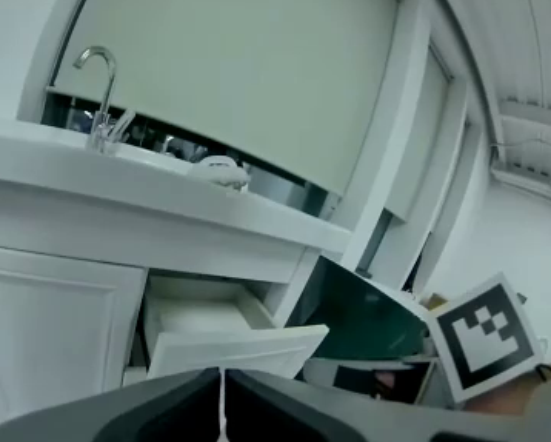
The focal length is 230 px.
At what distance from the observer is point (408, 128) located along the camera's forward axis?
149.3 cm

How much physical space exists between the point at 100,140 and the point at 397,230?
2.41m

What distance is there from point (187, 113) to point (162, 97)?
0.379 ft

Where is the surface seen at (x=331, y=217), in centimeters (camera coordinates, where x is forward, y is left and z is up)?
(156.1, -36.9, 2.3)

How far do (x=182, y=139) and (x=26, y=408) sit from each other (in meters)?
1.09

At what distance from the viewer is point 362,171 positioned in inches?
58.08

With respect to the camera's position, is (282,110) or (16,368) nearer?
(16,368)

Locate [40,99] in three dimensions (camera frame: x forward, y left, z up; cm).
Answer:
(52.6, 77.8, 47.7)

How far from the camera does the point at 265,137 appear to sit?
1109 mm

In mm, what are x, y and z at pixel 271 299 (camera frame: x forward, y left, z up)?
(509, 5, -176)

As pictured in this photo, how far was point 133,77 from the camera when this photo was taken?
717mm

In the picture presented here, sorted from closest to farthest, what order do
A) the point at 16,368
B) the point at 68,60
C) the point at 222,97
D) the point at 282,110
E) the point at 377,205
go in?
the point at 16,368 → the point at 68,60 → the point at 222,97 → the point at 282,110 → the point at 377,205

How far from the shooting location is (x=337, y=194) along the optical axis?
151.1cm

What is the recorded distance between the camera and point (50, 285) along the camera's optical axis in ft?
0.71

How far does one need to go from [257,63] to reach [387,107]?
901 millimetres

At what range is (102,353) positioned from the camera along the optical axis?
284 mm

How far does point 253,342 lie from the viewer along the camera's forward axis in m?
0.28

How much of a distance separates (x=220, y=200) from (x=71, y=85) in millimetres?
852

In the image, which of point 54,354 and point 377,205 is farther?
point 377,205

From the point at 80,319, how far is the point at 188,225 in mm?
229

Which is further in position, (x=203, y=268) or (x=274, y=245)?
(x=274, y=245)

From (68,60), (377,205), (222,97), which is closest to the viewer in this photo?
(68,60)

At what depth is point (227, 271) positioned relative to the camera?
38.3cm
